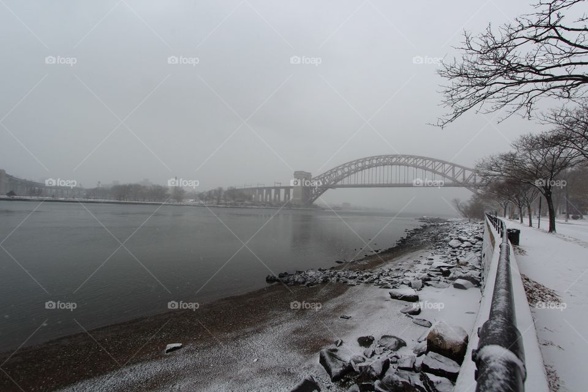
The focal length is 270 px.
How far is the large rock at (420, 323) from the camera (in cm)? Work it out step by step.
Opposite edges: (412, 320), (432, 325)
True size ≈ 37.2 cm
Size in pixels = sqrt((432 - 412)^2 + (325 - 320)^2) = 21 px
Depth = focal length * true size / size in pixels = 270 * 37.2 / 21 = 478.3 cm
